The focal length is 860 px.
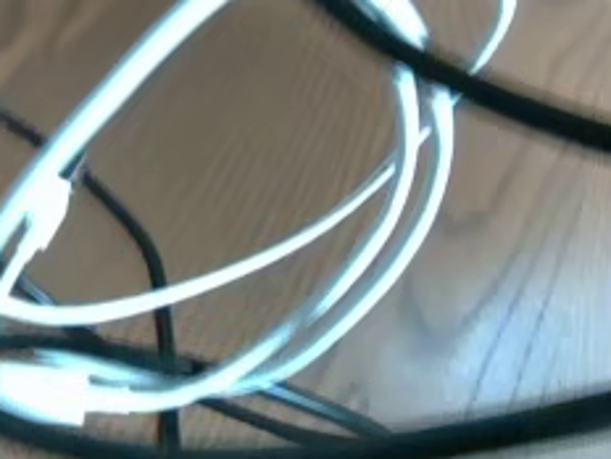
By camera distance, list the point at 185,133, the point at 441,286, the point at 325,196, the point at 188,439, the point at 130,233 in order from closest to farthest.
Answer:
the point at 188,439 < the point at 130,233 < the point at 185,133 < the point at 325,196 < the point at 441,286

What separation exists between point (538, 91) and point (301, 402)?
34.9 cm

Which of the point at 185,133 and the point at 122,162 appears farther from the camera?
the point at 185,133

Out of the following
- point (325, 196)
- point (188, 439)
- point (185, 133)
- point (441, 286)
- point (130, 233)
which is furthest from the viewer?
point (441, 286)

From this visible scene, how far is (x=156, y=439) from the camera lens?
0.904ft

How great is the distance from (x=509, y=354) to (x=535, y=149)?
0.17m

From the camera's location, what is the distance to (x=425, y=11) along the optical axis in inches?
21.73

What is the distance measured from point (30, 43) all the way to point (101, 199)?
7.0 centimetres

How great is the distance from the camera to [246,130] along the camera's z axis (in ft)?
1.26

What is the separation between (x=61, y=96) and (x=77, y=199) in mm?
45

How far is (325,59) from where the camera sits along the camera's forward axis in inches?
17.87

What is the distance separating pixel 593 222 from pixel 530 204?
62mm

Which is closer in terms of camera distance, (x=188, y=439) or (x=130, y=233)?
(x=188, y=439)

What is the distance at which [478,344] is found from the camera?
0.42m

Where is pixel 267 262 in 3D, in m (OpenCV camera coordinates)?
(-0.017, 0.013, 0.352)

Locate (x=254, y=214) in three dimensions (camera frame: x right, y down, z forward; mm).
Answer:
(-23, -6, 362)

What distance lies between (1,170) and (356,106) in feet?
0.70

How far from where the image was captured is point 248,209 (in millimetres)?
360

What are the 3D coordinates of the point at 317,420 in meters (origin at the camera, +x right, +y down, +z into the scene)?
(0.003, 0.072, 0.330)

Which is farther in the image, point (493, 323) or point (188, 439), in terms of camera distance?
point (493, 323)

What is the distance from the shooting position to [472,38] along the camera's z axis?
579mm

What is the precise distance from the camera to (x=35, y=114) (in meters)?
0.31

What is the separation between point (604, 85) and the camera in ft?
2.23
